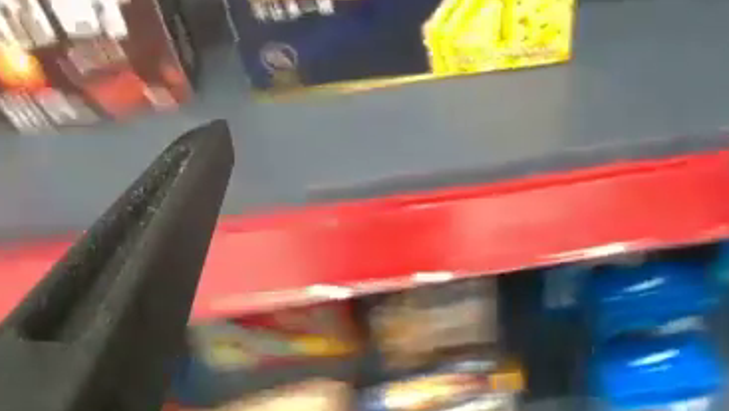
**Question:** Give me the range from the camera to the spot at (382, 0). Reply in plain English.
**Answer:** The camera is 28.7 cm from the spot at (382, 0).

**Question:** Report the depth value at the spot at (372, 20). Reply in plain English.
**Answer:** Maybe 29.4 cm.

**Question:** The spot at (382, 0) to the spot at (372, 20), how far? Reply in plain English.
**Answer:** 1.1 cm or so.

